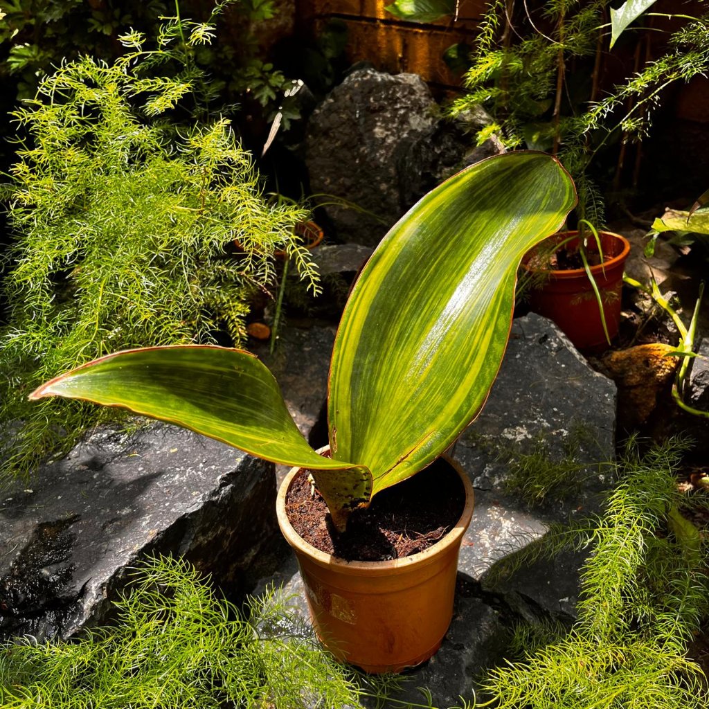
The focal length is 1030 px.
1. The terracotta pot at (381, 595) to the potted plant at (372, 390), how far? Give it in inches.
6.1 inches
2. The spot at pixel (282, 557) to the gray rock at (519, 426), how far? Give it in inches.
10.4 inches
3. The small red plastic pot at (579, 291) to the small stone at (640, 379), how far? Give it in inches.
4.5 inches
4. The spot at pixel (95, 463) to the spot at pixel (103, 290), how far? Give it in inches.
6.0 inches
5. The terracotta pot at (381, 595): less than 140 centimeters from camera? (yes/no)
Yes
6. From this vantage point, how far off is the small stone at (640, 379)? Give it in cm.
109.9 centimeters
